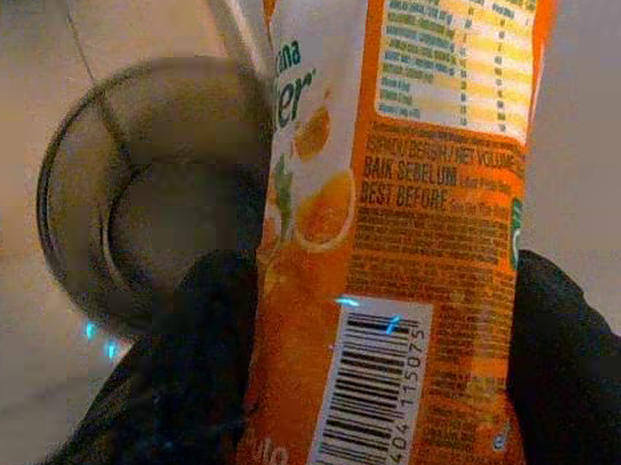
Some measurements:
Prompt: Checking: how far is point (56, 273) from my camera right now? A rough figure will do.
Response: 45 centimeters

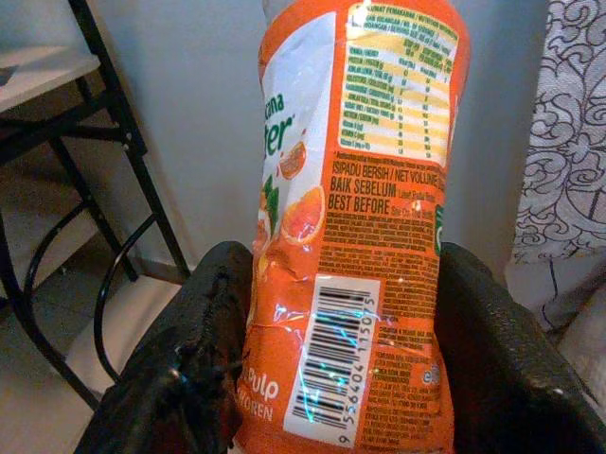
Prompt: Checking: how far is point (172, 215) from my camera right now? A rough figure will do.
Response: 91 centimeters

